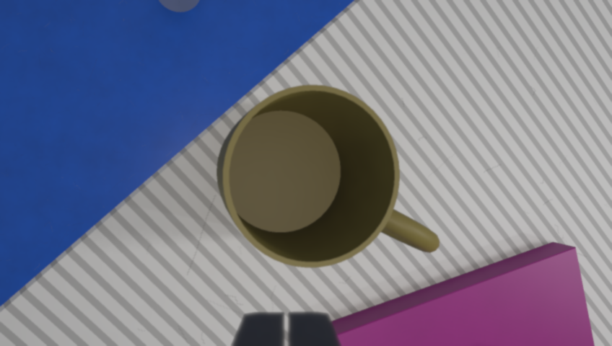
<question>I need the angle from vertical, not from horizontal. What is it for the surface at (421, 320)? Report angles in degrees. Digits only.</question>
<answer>90</answer>
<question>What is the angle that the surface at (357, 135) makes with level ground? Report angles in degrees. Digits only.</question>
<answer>89</answer>
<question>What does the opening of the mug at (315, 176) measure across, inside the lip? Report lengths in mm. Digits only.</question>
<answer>67</answer>
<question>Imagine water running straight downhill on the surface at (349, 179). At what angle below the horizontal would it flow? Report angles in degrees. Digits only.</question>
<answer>87</answer>
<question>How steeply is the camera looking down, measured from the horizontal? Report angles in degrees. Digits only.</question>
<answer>75</answer>
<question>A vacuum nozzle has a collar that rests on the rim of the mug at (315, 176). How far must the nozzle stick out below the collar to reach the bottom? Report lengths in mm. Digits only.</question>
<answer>64</answer>
